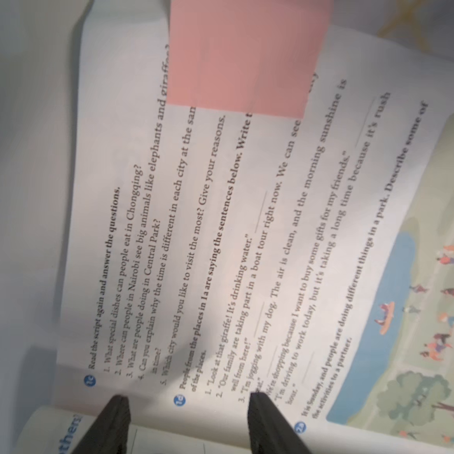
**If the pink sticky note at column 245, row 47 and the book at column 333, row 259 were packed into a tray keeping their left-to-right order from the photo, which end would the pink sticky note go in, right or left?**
Left.

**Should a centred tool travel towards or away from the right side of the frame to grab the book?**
Towards.

